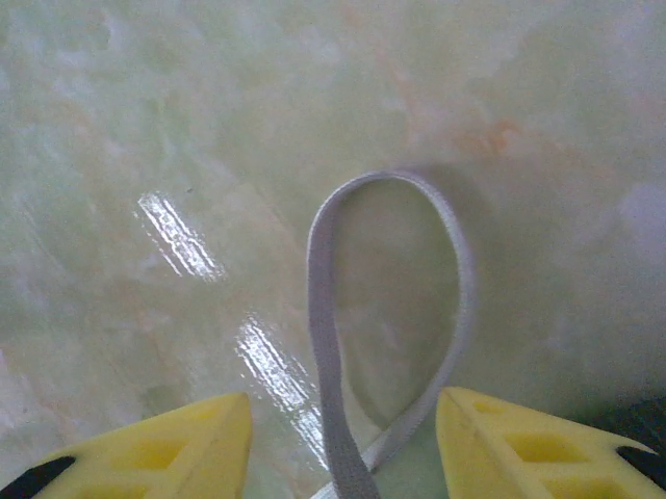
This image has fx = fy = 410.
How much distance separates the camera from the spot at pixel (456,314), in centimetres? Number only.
10.9
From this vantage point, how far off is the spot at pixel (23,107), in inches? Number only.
5.2
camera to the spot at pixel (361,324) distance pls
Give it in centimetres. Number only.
11.6
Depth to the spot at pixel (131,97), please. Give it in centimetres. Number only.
12.1
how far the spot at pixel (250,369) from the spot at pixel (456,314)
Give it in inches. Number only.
2.6
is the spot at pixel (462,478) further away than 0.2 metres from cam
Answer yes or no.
no
